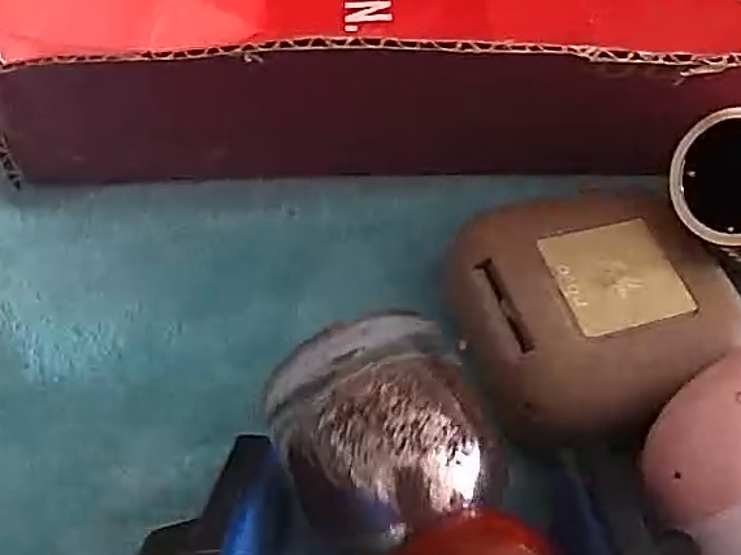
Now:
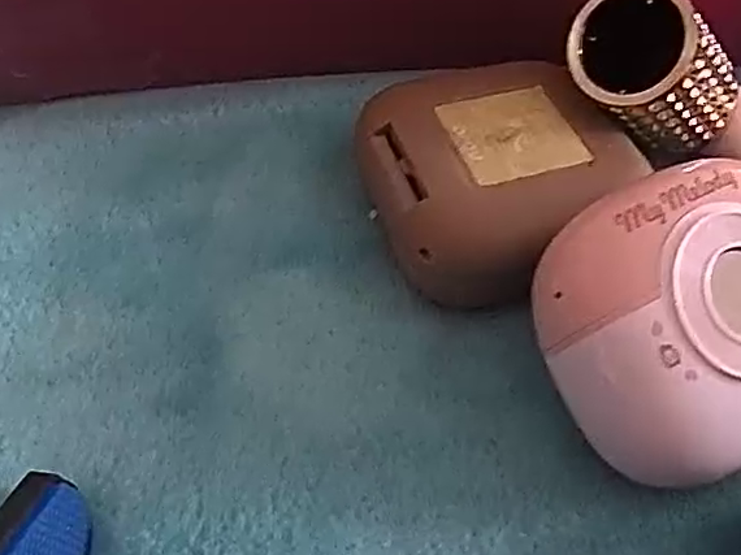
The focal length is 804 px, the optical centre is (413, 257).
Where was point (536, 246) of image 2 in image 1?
[647, 408]
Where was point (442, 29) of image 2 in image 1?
[535, 141]
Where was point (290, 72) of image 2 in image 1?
[369, 173]
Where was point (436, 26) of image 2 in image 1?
[529, 138]
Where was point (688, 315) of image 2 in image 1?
out of view
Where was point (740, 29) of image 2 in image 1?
out of view
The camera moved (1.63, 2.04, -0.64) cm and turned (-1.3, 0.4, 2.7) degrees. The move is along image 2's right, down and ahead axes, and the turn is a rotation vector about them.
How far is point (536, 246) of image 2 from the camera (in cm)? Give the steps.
In image 1: (647, 408)
Lens distortion: too large to triangulate
Estimated depth ~ 13.0 cm
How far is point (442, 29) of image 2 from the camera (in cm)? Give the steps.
In image 1: (535, 141)
Lens distortion: small
Corrected for the turn = (535, 141) rotated by (1.3, -0.4, -2.7) degrees = (524, 117)
Disparity in y = 117 - 29 = 88 px
Pixels from centre = 117 - 257 = -140 px
Depth = (focal length * move down - pixels from centre * move ahead) / disparity = (804 * 2.04 - (-140) * (-0.64)) / 88 = (1640.16 - 89.6) / 88 = 1550.56 / 88 = 17.6 cm
